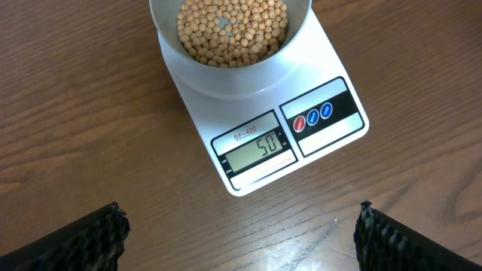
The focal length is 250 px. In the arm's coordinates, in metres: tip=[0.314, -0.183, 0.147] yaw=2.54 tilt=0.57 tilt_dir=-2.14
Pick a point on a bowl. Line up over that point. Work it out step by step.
Bowl: pixel (235, 81)
Spot straight below the gripper: (245, 187)
Error right in the picture ≈ -0.009 m
Error up in the picture ≈ 0.091 m
Picture right, in the arm's axes = (cos(yaw), sin(yaw)) = (cos(2.54), sin(2.54)) = (-0.824, 0.566)
Picture up, in the arm's axes = (-sin(yaw), cos(yaw)) = (-0.566, -0.824)
Move = error right * picture right + error up * picture up = -0.009 * (-0.824, 0.566) + 0.091 * (-0.566, -0.824) = (-0.044, -0.080) m
New position = tip + move = (0.314, -0.183) + (-0.044, -0.080) = (0.270, -0.263) m
Length of the move = sqrt((-0.044)^2 + (-0.080)^2) = 0.091 m
Already lined up (within 0.02 m)? 0.091 >= 0.02, so no
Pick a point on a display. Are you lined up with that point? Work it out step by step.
Display: pixel (256, 147)
Spot straight below the gripper: (245, 187)
Error right in the picture ≈ 0.010 m
Error up in the picture ≈ 0.038 m
Picture right, in the arm's axes = (cos(yaw), sin(yaw)) = (cos(2.54), sin(2.54)) = (-0.824, 0.566)
Picture up, in the arm's axes = (-sin(yaw), cos(yaw)) = (-0.566, -0.824)
Move = error right * picture right + error up * picture up = 0.010 * (-0.824, 0.566) + 0.038 * (-0.566, -0.824) = (-0.030, -0.026) m
New position = tip + move = (0.314, -0.183) + (-0.030, -0.026) = (0.284, -0.209) m
Length of the move = sqrt((-0.030)^2 + (-0.026)^2) = 0.040 m
Lined up (within 0.02 m)? 0.040 >= 0.02, so no
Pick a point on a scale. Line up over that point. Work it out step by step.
Scale: pixel (225, 114)
Spot straight below the gripper: (245, 187)
Error right in the picture ≈ -0.020 m
Error up in the picture ≈ 0.069 m
Picture right, in the arm's axes = (cos(yaw), sin(yaw)) = (cos(2.54), sin(2.54)) = (-0.824, 0.566)
Picture up, in the arm's axes = (-sin(yaw), cos(yaw)) = (-0.566, -0.824)
Move = error right * picture right + error up * picture up = -0.020 * (-0.824, 0.566) + 0.069 * (-0.566, -0.824) = (-0.023, -0.068) m
New position = tip + move = (0.314, -0.183) + (-0.023, -0.068) = (0.291, -0.251) m
Length of the move = sqrt((-0.023)^2 + (-0.068)^2) = 0.072 m
Already lined up (within 0.02 m)? 0.072 >= 0.02, so no
